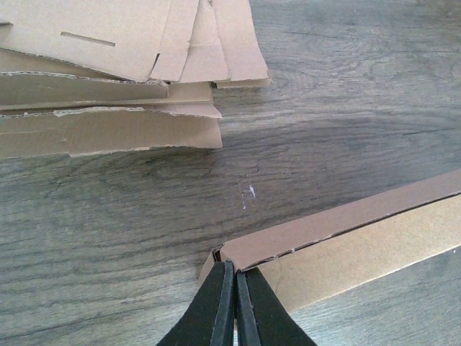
What's the distance from the claw tips to the shallow brown cardboard box seen at column 312, row 257? Roughly is fine. Don't use digits.

three centimetres

